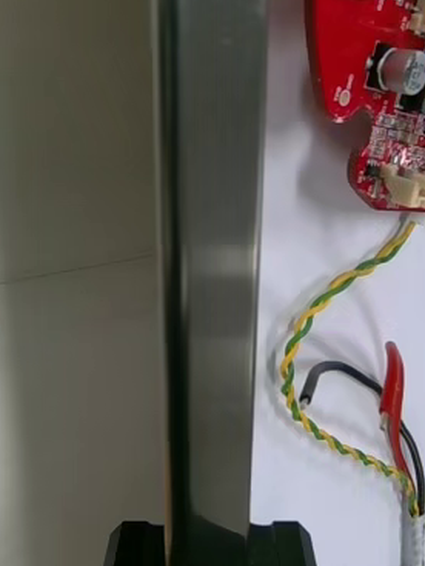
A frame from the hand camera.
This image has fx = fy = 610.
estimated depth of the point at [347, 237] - 145 mm
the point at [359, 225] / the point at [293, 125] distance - 34 mm
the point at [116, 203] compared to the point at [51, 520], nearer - the point at [116, 203]
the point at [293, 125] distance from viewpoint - 125 mm
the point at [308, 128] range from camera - 127 mm
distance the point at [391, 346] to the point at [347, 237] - 41 mm
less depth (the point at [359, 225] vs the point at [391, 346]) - the point at [359, 225]
